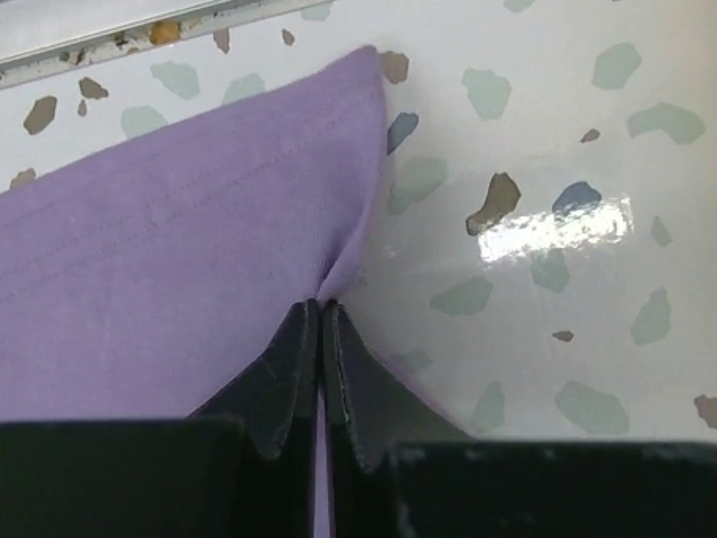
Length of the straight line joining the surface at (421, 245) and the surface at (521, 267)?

1.1 inches

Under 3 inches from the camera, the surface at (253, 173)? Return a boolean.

False

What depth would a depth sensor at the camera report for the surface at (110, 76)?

7.2 inches

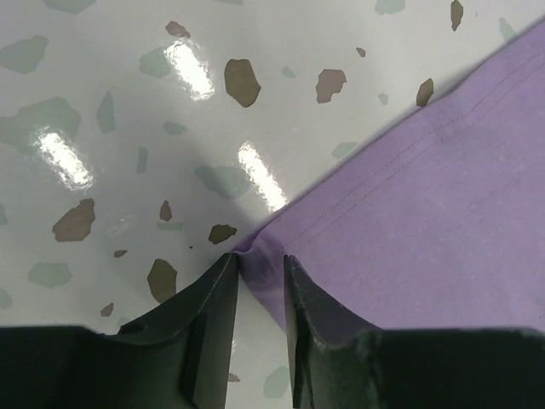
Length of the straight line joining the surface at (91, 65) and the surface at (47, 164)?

1.6 inches

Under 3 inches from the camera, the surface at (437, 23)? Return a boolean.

False

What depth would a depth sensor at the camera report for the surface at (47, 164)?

4.9 inches

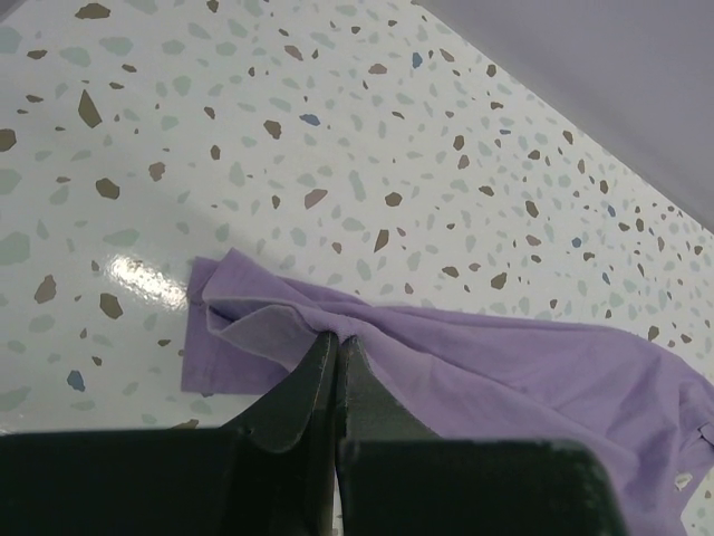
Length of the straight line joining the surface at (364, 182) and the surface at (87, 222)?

9.2 inches

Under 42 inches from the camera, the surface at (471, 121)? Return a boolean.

True

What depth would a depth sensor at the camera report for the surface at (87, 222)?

12.8 inches

